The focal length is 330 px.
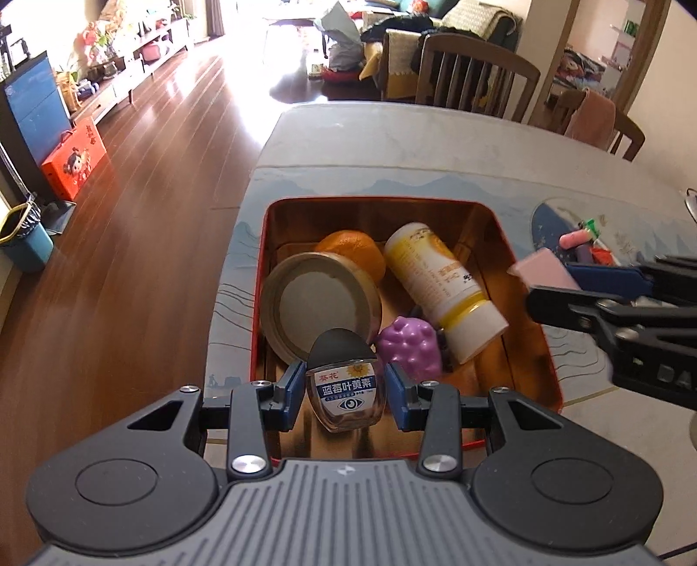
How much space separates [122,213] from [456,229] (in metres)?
1.607

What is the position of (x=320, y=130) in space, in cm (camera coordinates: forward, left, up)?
(39.8, 3.1, 21.3)

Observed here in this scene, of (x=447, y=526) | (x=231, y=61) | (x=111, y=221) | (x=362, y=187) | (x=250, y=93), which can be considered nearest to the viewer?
(x=447, y=526)

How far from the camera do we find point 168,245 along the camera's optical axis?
1.221m

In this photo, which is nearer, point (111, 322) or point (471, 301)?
point (471, 301)

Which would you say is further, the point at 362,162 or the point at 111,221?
the point at 111,221

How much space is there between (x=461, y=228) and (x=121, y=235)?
1.494 metres

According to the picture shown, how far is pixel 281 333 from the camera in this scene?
0.662ft

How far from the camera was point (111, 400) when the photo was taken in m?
0.858

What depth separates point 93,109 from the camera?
1.472 m

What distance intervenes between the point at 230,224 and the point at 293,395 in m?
1.316

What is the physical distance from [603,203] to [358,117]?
1.349 feet

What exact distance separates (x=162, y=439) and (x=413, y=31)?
238.5cm

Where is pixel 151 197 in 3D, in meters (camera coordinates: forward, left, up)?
(1.370, 0.953, 0.458)

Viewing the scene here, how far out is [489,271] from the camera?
0.251m

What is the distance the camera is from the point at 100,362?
0.919 metres

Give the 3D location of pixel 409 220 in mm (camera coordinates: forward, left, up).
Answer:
(259, -53, 57)

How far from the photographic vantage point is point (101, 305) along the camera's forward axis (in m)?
1.036

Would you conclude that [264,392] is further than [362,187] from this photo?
No

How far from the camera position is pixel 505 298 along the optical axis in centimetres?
22.8

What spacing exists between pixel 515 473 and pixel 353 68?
251.9cm

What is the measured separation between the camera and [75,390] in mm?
841

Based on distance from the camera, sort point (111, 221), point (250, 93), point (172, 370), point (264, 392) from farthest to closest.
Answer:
point (250, 93) → point (111, 221) → point (172, 370) → point (264, 392)
